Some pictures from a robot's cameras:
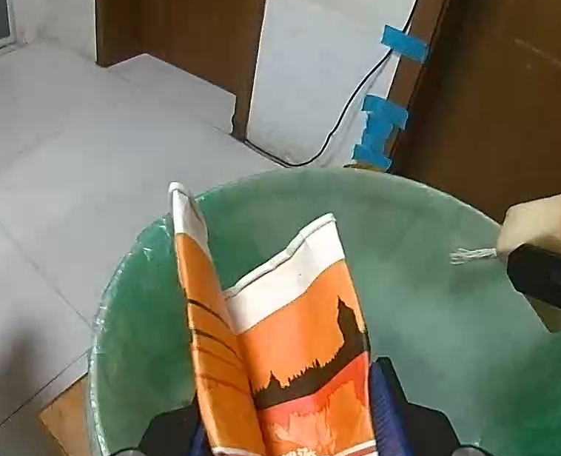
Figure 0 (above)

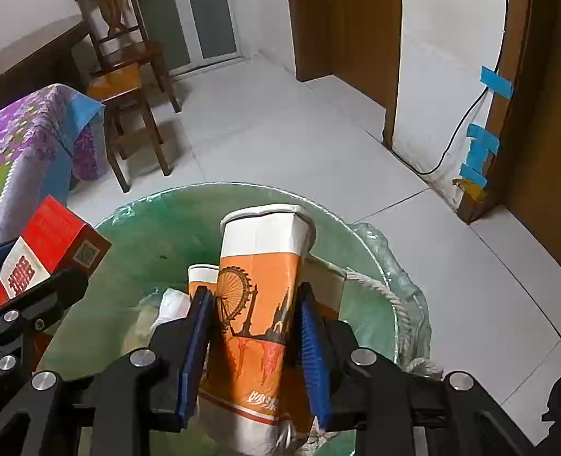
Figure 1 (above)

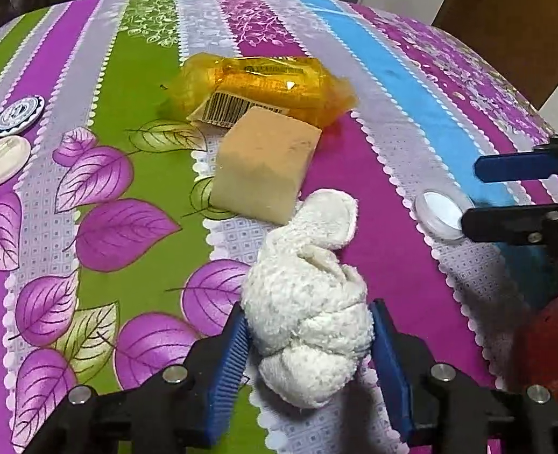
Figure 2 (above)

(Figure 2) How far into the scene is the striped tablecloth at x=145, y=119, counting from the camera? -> 7.0 inches
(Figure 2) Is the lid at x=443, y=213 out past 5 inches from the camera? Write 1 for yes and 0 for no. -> 1
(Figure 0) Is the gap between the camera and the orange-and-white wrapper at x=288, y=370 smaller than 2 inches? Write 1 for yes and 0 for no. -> 0
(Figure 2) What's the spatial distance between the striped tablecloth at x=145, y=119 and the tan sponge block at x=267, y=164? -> 3.7 inches
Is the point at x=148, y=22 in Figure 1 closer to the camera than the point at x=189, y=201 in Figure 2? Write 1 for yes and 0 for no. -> 0
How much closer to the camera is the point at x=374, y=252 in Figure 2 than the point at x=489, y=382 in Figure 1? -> 23.7 inches
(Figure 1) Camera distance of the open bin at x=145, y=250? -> 10.5 inches
